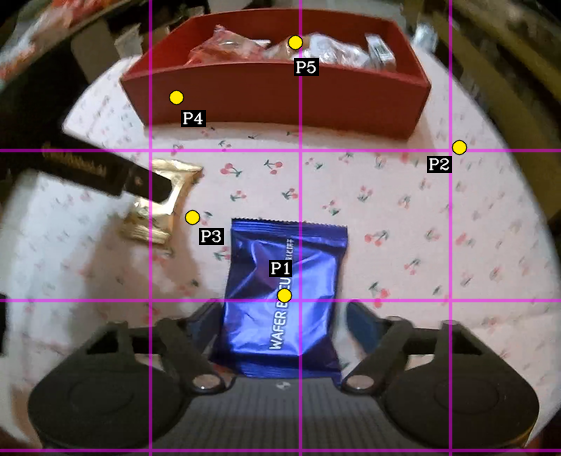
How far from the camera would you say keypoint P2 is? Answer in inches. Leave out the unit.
8.4
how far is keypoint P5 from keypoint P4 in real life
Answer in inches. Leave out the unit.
5.3
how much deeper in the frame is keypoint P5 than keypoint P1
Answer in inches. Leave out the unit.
3.0
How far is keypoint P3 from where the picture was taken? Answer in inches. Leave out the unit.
7.5
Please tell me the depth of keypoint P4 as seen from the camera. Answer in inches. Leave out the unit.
7.9
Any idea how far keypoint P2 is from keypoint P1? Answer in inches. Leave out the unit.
9.3
